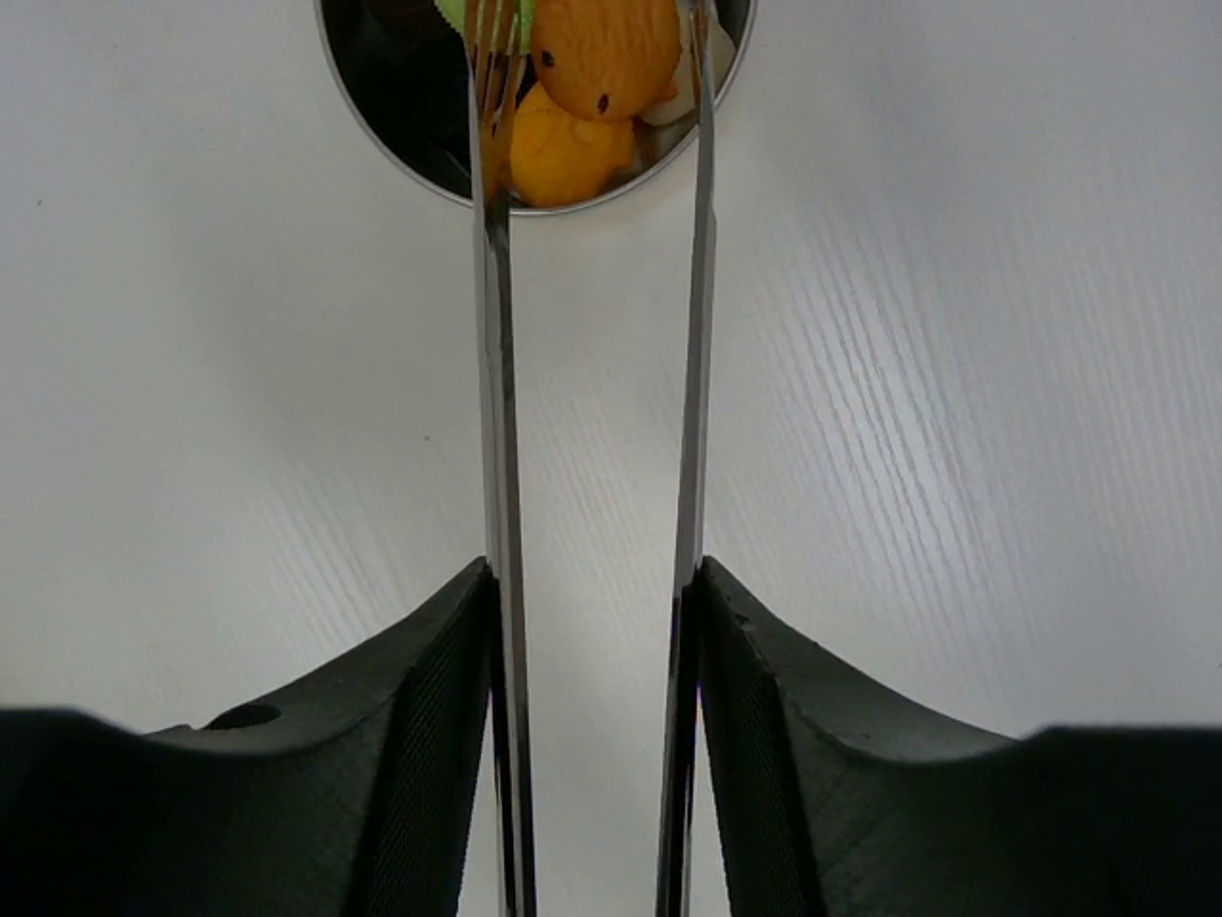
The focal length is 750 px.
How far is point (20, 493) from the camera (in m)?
0.30
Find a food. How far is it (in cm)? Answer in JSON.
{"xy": [566, 157], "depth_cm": 21.2}
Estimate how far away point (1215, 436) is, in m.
0.25
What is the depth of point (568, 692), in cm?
29.5
